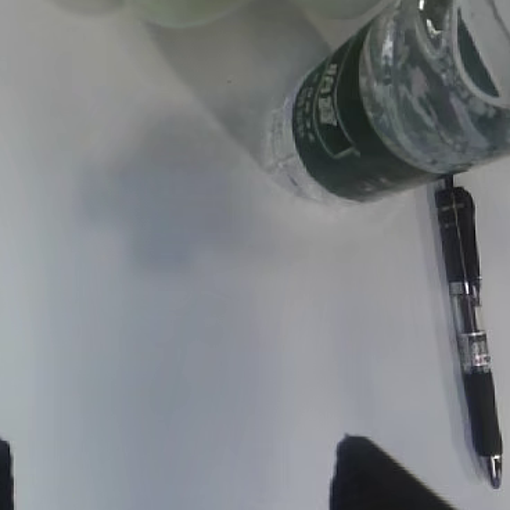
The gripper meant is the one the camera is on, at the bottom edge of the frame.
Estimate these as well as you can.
* **hand-frame displacement to the green label at (344, 153) (centimeters):** right: 6, up: 4, forward: 14
* **the bottle at (452, 83) height off gripper centerline, wrist view (centimeters):** up: 6
* **range to the pen at (455, 204) (centimeters):** 31
* **jaw alignment to the pen at (455, 204) (centimeters):** right: 13, up: 1
* **left or right from the jaws to the bottle at (452, 83):** right
* **the bottle at (452, 83) offset from the fingertips along pointing direction (centimeters):** 9
